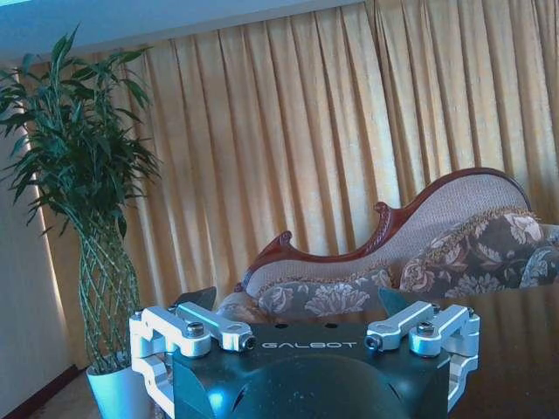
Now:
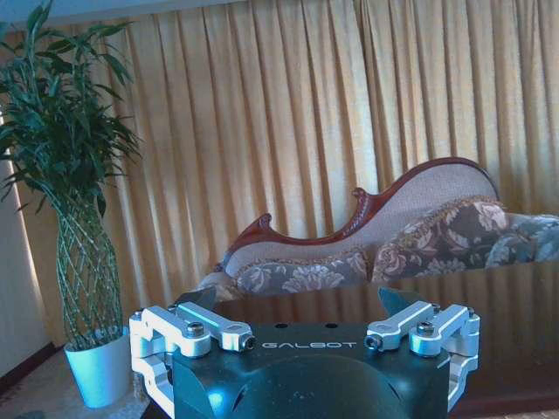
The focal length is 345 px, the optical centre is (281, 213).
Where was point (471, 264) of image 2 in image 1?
[505, 279]
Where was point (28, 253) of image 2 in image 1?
[52, 276]
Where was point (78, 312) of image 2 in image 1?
[99, 334]
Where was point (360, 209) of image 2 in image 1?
[383, 223]
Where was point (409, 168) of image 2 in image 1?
[431, 180]
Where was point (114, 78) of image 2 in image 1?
[134, 101]
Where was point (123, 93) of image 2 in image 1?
[143, 116]
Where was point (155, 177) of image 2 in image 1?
[174, 197]
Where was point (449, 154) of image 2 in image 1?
[473, 165]
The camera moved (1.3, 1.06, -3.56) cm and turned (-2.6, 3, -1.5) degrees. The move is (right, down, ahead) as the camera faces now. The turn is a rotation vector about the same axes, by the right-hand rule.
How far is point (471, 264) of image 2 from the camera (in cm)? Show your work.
In image 1: (505, 279)
Lens distortion: small
Corrected for the turn = (505, 279) rotated by (2.6, -3, 1.5) degrees = (477, 266)
Parallax in x = 477 - 471 = 6 px, too small to triangulate
Depth by eye ~ 168.8 cm
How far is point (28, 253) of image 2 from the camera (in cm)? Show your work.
In image 1: (52, 276)
Lens distortion: small
Corrected for the turn = (52, 276) rotated by (2.6, -3, 1.5) degrees = (25, 256)
Parallax in x = 25 - 28 = -3 px, too small to triangulate
Depth by eye ~ 251.6 cm
